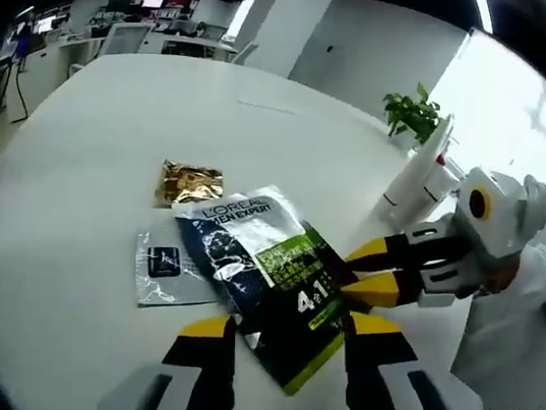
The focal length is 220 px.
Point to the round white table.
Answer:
[81, 157]

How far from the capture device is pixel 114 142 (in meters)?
0.197

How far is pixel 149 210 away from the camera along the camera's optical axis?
15.8 centimetres

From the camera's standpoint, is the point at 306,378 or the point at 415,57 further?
the point at 415,57

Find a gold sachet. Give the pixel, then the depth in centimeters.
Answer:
(189, 184), 19.7 centimeters

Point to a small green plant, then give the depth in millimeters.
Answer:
(414, 111), 793 millimeters

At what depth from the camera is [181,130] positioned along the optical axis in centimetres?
26.2

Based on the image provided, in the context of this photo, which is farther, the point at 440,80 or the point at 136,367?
the point at 440,80

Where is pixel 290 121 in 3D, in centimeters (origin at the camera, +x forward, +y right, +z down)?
(44.7, 3.6, -18.3)

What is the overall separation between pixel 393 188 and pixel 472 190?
0.481 ft

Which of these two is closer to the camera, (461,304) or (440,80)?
(461,304)

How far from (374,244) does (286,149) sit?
0.208 metres

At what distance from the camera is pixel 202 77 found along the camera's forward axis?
19.68 inches

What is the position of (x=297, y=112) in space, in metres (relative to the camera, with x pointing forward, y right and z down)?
(0.535, 0.061, -0.248)

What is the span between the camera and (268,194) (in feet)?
0.751

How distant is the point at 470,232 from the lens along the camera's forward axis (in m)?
0.125

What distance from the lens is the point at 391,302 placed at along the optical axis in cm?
13.7

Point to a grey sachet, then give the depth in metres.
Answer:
[163, 269], 0.130 metres

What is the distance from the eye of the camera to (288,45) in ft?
7.719

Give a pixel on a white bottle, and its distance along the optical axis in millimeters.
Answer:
[420, 185], 241 millimeters

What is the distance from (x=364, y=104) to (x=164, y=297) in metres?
3.041

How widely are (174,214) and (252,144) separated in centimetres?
17.2
